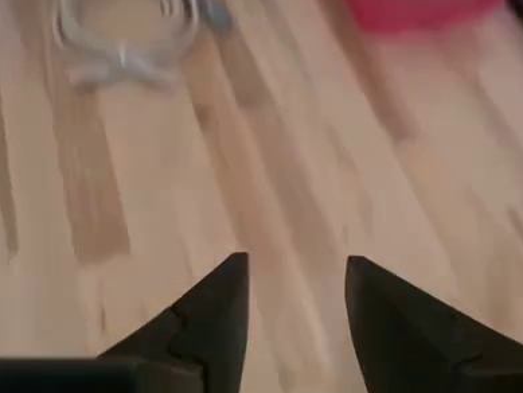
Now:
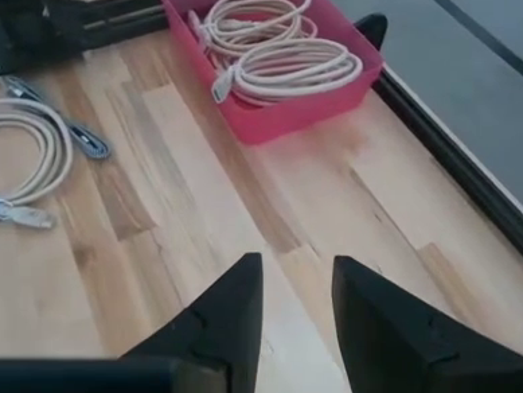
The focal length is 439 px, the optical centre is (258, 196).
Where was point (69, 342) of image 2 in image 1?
[191, 192]
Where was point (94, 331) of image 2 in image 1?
[215, 187]
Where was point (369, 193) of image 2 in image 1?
[490, 102]
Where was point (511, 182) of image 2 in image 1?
out of view
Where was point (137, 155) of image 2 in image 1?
[259, 31]
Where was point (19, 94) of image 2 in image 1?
out of view
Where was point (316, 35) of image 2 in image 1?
out of view
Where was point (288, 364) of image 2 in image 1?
[396, 245]
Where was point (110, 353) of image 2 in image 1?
[229, 208]
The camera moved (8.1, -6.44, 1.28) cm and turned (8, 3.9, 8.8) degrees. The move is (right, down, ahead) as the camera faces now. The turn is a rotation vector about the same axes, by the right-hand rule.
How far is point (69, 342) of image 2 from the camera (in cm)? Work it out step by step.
In image 1: (191, 192)
Lens distortion: small
With the camera's turn undone = (191, 192) rotated by (-8, -3.9, -8.8) degrees = (164, 267)
Disparity in x = 164 − 69 = 95 px
Pixels from centre = 164 − 258 = -94 px
Depth = (focal length × move right − pixels from centre × move ahead) / disparity = (439 × 8.1 − (-94) × 1.28) / 95 = (3555.9 − (-120.32)) / 95 = 3676.22 / 95 = 38.7 cm
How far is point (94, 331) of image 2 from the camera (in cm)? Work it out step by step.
In image 1: (215, 187)
Lens distortion: small
With the camera's turn undone = (215, 187) rotated by (-8, -3.9, -8.8) degrees = (188, 258)
Disparity in x = 188 − 94 = 94 px
Pixels from centre = 188 − 258 = -70 px
Depth = (focal length × move right − pixels from centre × move ahead) / disparity = (439 × 8.1 − (-70) × 1.28) / 94 = (3555.9 − (-89.6)) / 94 = 3645.5 / 94 = 38.8 cm
